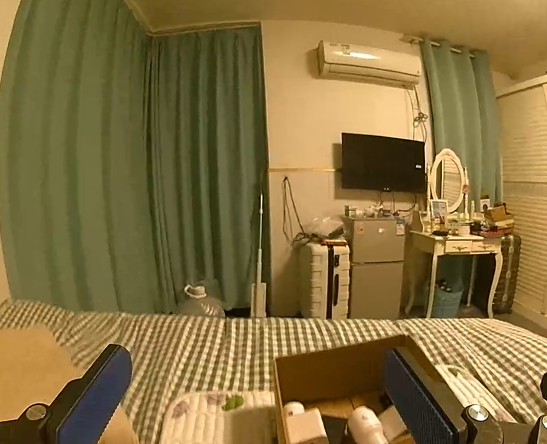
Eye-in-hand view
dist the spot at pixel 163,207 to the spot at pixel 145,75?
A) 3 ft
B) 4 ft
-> B) 4 ft
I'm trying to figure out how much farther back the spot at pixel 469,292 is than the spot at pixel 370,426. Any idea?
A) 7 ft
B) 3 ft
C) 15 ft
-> A) 7 ft
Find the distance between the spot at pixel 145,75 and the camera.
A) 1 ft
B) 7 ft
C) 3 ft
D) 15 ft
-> B) 7 ft
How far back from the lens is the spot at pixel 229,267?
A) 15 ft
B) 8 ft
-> B) 8 ft
